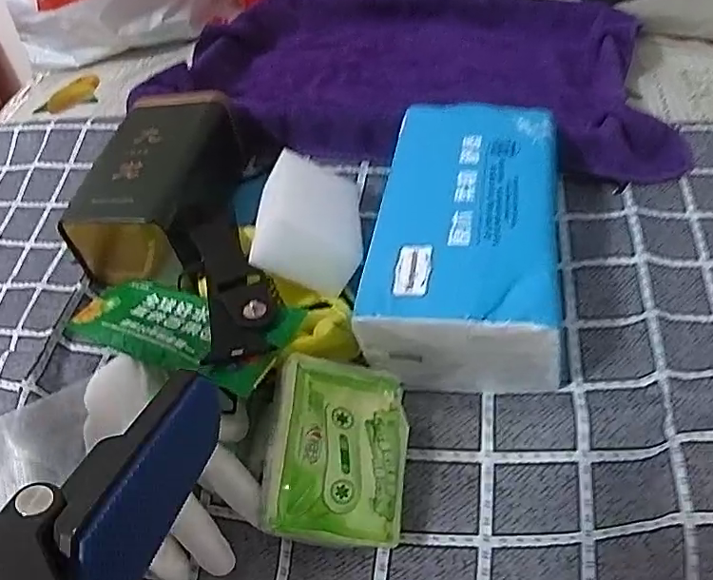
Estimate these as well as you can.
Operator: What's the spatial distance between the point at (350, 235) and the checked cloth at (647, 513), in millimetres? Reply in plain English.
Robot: About 195 mm, straight-line.
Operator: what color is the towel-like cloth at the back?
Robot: Purple
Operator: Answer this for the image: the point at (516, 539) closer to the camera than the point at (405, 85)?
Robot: yes
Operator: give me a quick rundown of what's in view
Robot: Assorted household items sit on a checked cloth, including a tissue-style pack, a dark open tin or box, a white foam-like block, a packet with a cassette design and a white glove. A crumpled towel-like cloth lies behind them. Black gripper parts reach in from the lower left and over the middle of the pile.
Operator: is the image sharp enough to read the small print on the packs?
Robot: No, it's soft and a bit blurry
